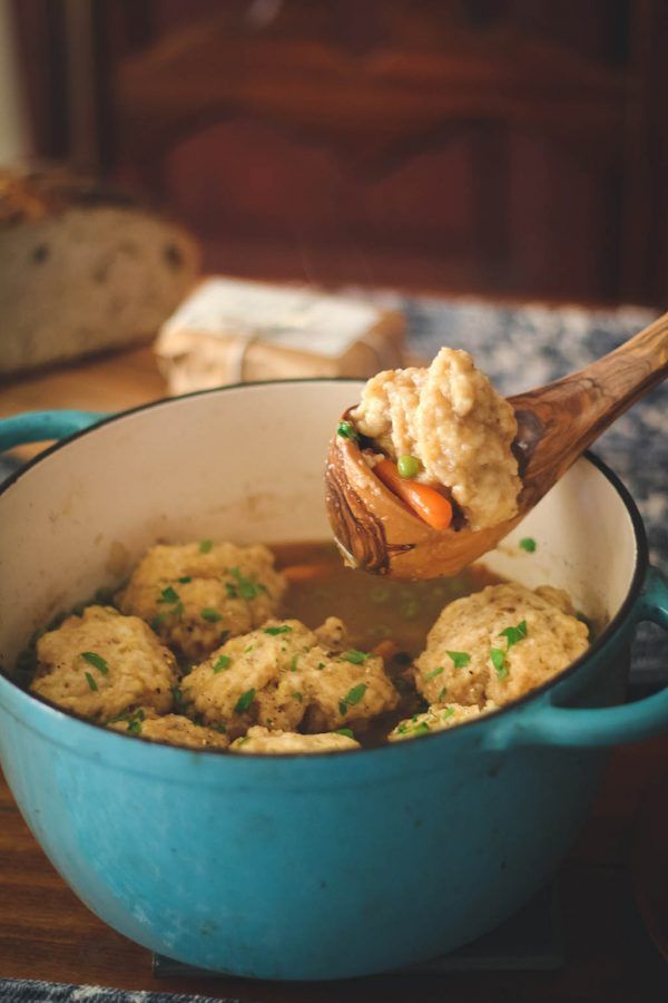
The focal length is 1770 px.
The z-distance from the camera to the herb flecked dumpling at x=288, y=680 is 58.4 cm.
A gripper closing on the dumpling on spoon at x=442, y=441 needs an opening of about 6.1 cm.
The range from the camera to the carrot slice at x=416, y=496 is 56.9 cm.
At full length, the herb flecked dumpling at x=288, y=680 measures close to 6.8 cm.
